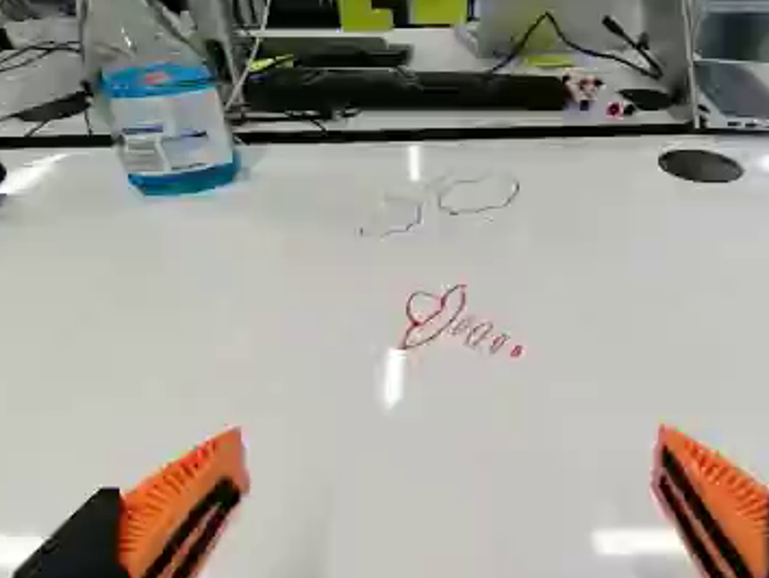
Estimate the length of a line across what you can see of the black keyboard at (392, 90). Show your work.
Actual size ≈ 43.7 cm
Edges: (246, 90), (568, 90)
Apparent size = 568 − 246 = 322 px
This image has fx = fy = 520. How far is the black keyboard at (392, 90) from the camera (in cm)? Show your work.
Distance from the camera = focal length × actual size / apparent size = 520 × 43.7 / 322 = 70.6 cm
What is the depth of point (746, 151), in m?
0.616
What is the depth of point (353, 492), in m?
0.264
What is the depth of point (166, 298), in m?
0.389
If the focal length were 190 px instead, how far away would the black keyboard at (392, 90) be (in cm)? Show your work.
Distance from the camera = focal length × actual size / apparent size = 190 × 43.7 / 322 = 25.8 cm
